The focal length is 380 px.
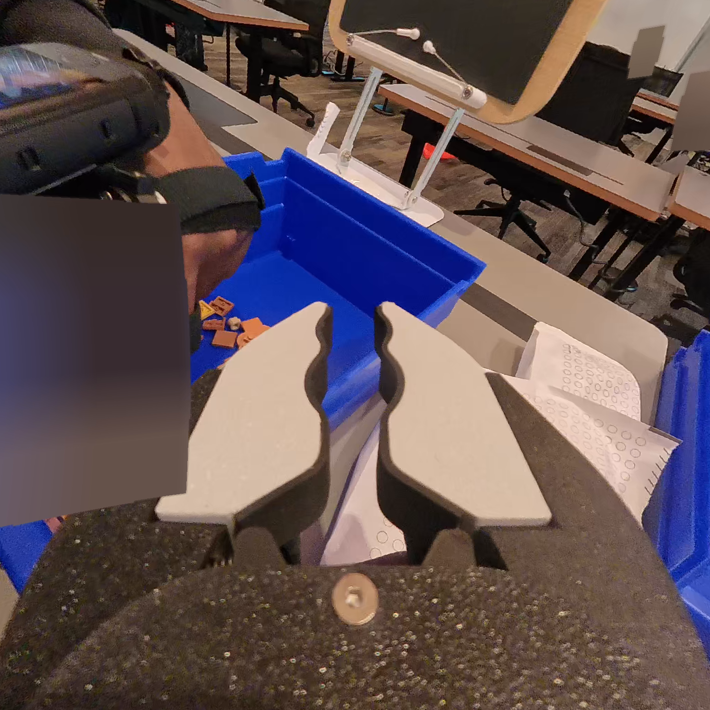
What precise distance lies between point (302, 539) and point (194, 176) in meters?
0.202

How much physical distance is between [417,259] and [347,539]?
0.685 feet

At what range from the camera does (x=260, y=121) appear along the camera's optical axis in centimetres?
64.4

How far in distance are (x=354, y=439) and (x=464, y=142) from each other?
5.696 ft

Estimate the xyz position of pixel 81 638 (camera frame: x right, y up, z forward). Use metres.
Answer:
(-0.035, -0.036, 0.051)

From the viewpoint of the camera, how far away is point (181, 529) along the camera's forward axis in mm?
63

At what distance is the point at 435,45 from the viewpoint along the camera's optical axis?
1.407 ft

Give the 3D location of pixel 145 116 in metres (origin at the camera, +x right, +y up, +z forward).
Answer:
(-0.080, 0.092, 0.141)

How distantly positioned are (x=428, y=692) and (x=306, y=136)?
0.743 meters

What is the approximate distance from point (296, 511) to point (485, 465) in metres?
0.036

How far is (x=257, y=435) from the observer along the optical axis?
78mm

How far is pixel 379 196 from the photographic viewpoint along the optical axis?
52.9 centimetres

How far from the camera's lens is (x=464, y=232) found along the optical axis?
53.9cm

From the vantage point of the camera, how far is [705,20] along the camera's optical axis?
4.681 meters

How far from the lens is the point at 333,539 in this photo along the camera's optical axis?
0.206 metres

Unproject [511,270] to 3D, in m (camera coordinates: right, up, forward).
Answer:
(0.205, 0.113, 0.494)

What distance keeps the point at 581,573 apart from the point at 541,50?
1.602 ft

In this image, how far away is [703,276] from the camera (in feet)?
4.905
